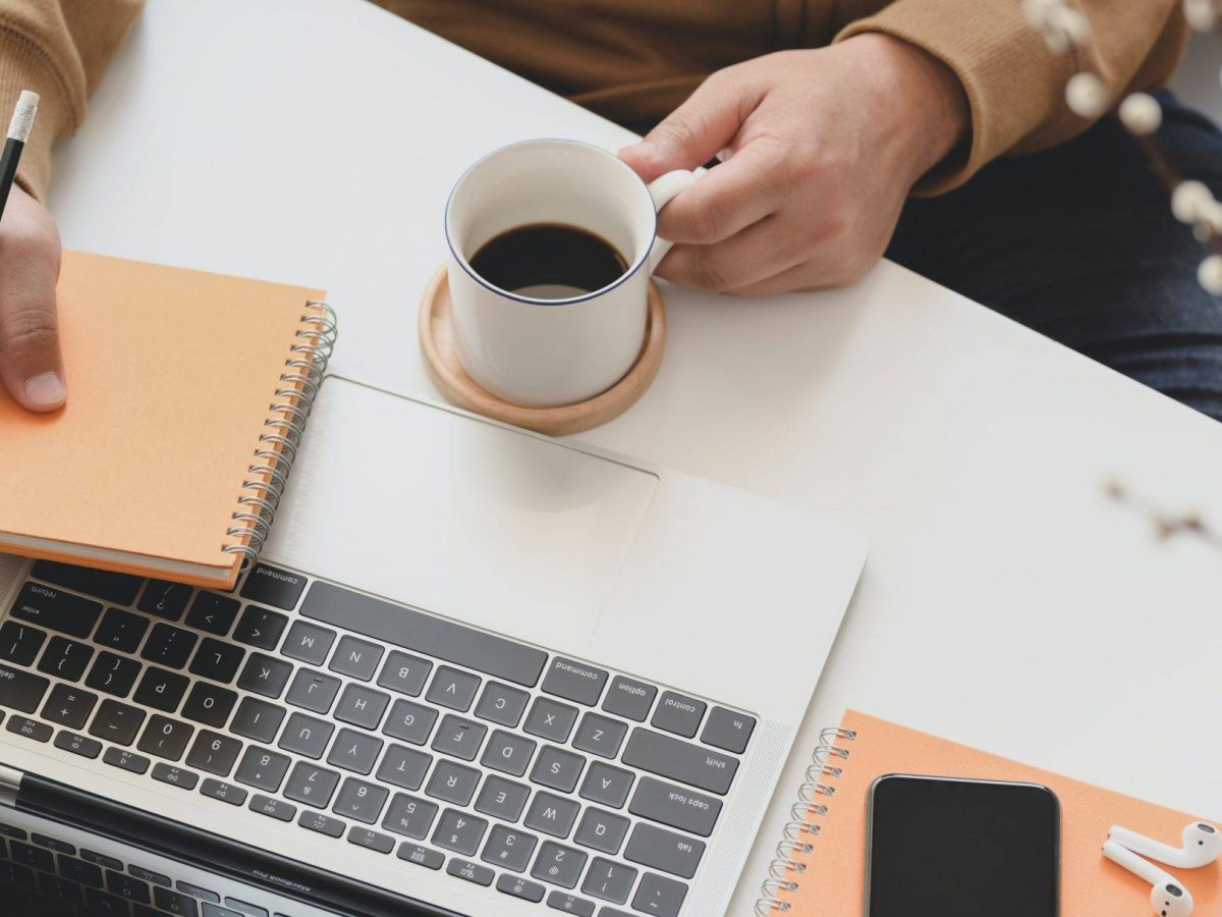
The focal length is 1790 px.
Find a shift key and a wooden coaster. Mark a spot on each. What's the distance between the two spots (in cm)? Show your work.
Shift key: at (679, 760), depth ≈ 64.6 cm
Wooden coaster: at (531, 415), depth ≈ 69.3 cm
Offset in the image plane ≈ 13.8 cm
Depth offset = 69.3 − 64.6 = 4.7 cm
Distance = √(offset in the image plane² + depth offset²) = √(13.8² + 4.7²) = 14.6 cm
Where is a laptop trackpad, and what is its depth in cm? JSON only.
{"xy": [459, 514], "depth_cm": 68.3}
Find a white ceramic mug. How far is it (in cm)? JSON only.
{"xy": [566, 325], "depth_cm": 64.0}
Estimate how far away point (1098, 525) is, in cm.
69.1
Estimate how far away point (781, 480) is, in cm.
69.6
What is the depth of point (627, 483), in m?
0.69
